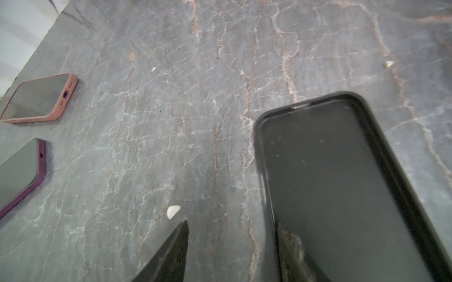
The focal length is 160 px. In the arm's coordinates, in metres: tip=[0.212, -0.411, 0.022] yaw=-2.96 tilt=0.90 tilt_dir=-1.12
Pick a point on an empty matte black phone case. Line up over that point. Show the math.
Empty matte black phone case: at (342, 182)
Going straight down, the gripper lands at: (237, 227)
Offset right in the image ~ 0.069 m
Offset up in the image ~ 0.024 m
Image right, in the arm's axes = (cos(yaw), sin(yaw)) = (cos(-2.96), sin(-2.96)) = (-0.984, -0.181)
Image up, in the arm's axes = (-sin(yaw), cos(yaw)) = (0.181, -0.984)
Move = offset right * image right + offset up * image up = 0.069 * (-0.984, -0.181) + 0.024 * (0.181, -0.984) = (-0.064, -0.036) m
Goal = tip + move = (0.212, -0.411) + (-0.064, -0.036) = (0.148, -0.447) m
Distance to move = sqrt((-0.064)**2 + (-0.036)**2) = 0.073 m
Lined up to begin with (within 0.02 m)? 0.073 >= 0.02, so no
